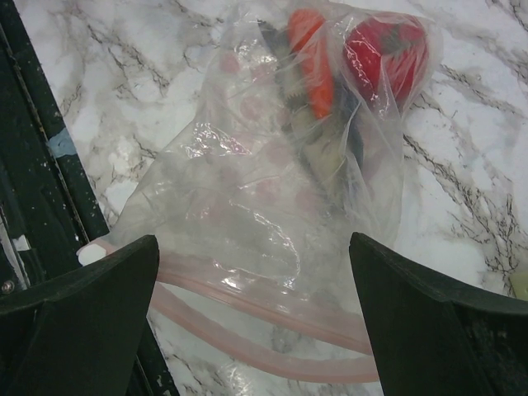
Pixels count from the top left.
If a pointer moved straight across the picture from left to right, would it pass the orange plastic carrot before the round red plastic tomato @ (x=389, y=41)?
yes

Which direction, left or right, should a viewer glance to move from the round red plastic tomato @ (x=389, y=41) over to the orange plastic carrot in this picture?
left

